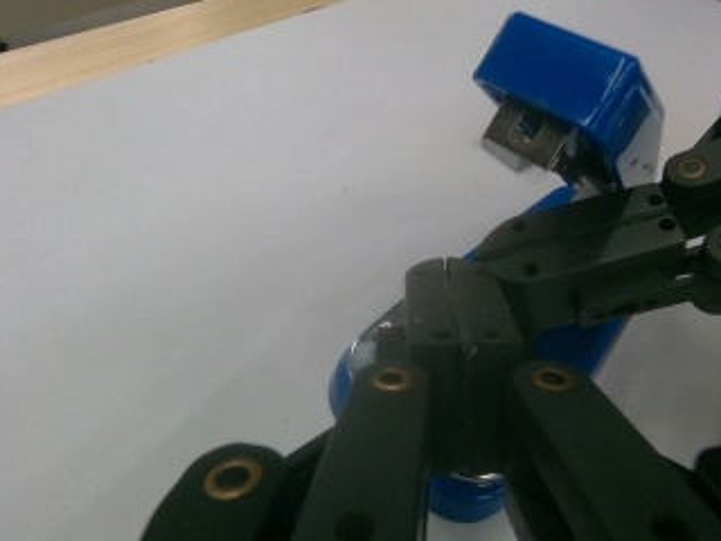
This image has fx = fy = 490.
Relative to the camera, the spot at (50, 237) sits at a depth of 7.0in.
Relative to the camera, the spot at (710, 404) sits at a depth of 5.6in.
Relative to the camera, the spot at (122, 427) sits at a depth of 5.3in.
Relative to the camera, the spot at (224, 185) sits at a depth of 7.9in.
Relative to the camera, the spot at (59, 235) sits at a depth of 7.0in.
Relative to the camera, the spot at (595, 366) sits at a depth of 5.6in.
